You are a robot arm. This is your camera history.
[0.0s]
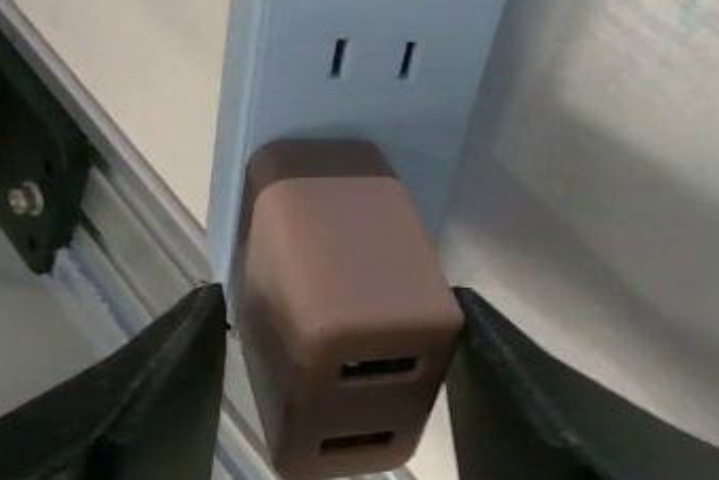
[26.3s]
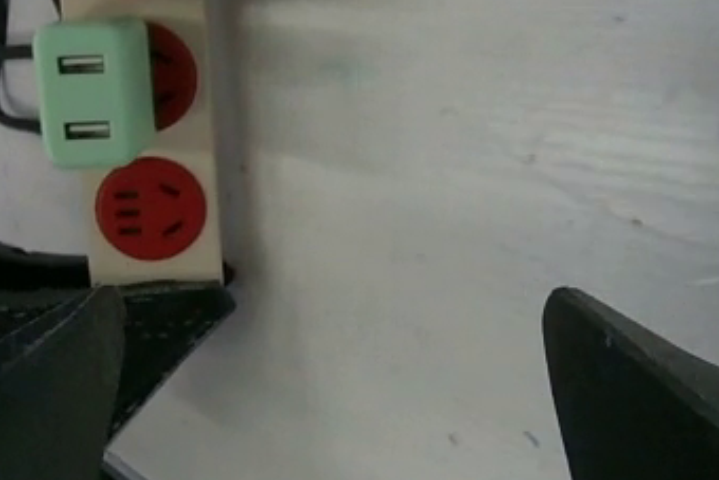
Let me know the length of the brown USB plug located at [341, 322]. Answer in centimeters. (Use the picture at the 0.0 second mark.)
~5.7 centimeters

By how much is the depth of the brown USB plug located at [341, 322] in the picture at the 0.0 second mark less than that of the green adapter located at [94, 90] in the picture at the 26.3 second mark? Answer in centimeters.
10.3 centimeters

